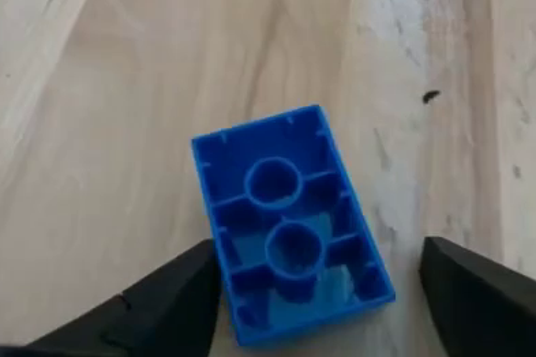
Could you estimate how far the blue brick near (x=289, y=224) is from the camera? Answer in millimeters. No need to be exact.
92 millimetres
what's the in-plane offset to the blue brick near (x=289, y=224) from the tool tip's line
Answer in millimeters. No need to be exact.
left by 8 millimetres and up by 15 millimetres
